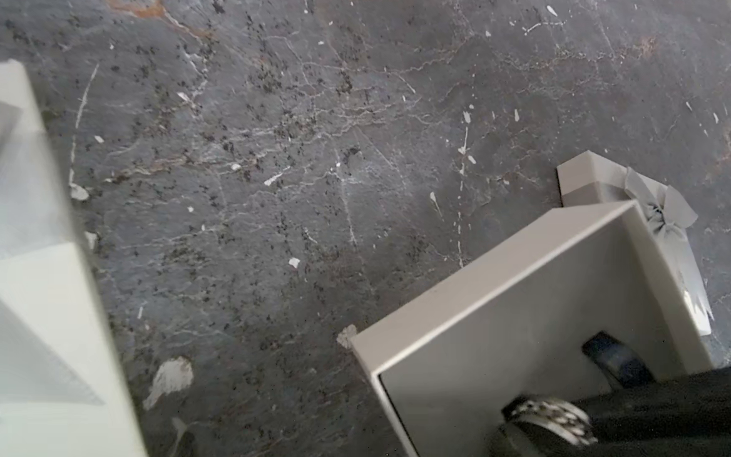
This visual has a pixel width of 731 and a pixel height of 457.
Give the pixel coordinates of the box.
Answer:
(495,312)

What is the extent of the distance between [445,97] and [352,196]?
0.247 feet

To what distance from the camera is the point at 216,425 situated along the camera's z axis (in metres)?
0.106

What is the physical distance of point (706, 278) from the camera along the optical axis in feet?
0.887

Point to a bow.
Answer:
(657, 213)

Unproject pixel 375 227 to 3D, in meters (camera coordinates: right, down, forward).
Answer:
(0.003, -0.001, 0.151)

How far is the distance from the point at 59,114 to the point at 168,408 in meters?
0.078

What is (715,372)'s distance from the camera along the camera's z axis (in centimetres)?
6.6

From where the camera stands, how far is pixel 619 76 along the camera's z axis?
0.298 meters

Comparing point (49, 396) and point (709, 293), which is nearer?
point (49, 396)

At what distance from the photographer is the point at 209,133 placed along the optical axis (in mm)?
128

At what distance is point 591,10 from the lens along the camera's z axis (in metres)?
0.308

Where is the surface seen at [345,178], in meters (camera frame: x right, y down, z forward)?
(-0.008, -0.017, 0.150)

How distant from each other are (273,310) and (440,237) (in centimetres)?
7.3

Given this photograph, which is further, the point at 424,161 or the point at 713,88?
the point at 713,88

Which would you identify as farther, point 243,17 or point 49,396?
point 243,17

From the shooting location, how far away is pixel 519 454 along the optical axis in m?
0.084

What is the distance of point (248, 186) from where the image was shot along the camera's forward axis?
0.426 ft
